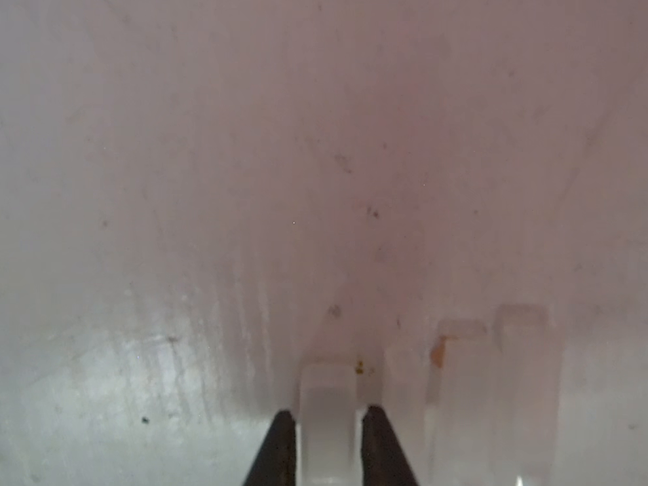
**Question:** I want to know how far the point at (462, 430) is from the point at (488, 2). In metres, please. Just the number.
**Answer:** 0.090

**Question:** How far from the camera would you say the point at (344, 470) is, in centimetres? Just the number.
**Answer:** 11.2

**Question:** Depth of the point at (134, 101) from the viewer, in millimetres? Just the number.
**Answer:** 83

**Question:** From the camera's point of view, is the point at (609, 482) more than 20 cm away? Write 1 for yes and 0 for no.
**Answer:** 0

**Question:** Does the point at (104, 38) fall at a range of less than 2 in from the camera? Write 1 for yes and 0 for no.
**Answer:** 0

